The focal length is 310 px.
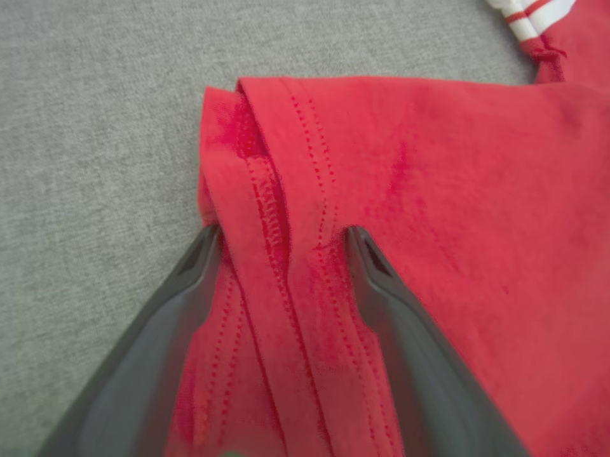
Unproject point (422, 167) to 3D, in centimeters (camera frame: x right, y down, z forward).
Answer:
(4.0, -2.1, 11.1)

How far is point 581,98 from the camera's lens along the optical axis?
133 millimetres

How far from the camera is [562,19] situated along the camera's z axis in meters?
0.157

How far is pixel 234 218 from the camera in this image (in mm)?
90

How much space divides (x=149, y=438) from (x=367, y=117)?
0.104 m

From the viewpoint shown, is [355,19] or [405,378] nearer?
[405,378]

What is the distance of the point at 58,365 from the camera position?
79mm

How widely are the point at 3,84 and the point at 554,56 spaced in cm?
22.9

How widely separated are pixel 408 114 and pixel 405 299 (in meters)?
0.068

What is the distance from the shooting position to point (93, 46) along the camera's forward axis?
9.8 centimetres

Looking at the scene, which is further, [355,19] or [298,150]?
[355,19]

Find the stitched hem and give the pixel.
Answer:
(275, 209)

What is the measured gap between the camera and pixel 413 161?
0.362ft

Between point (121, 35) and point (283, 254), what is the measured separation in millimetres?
98

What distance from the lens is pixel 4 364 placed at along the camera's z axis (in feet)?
0.247

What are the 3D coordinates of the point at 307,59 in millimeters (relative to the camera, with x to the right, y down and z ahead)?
(1, -67, 120)

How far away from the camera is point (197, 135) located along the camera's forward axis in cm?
10.1

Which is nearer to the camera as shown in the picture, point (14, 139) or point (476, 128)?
point (14, 139)
